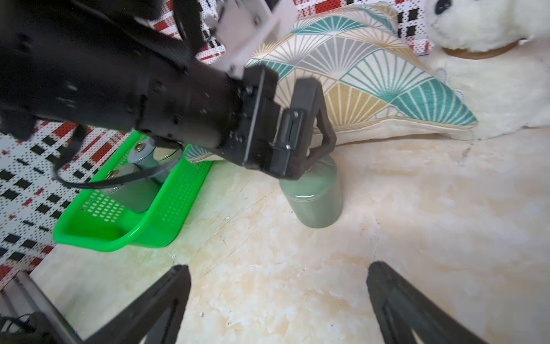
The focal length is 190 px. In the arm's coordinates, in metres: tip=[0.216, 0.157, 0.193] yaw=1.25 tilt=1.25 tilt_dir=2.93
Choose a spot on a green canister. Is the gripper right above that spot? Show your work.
Green canister: pixel (314, 194)
Spot straight below the gripper: (329, 329)
Error right in the image ≈ 0.015 m (measured in the arm's xy plane; from this camera angle, the point appears left of the landing spot)
Error up in the image ≈ 0.113 m
Image right, in the arm's axes = (cos(yaw), sin(yaw)) = (cos(1.25), sin(1.25)) = (0.315, 0.949)
Image up, in the arm's axes = (-sin(yaw), cos(yaw)) = (-0.949, 0.315)
Move = error right · image right + error up · image up = 0.015 · (0.315, 0.949) + 0.113 · (-0.949, 0.315) = (-0.103, 0.050) m
Target = tip + move = (0.216, 0.157) + (-0.103, 0.050) = (0.113, 0.207) m
Distance to move = √((-0.103)² + 0.050²) = 0.114 m
Lined up (within 0.02 m)? 0.114 ≥ 0.02, so no
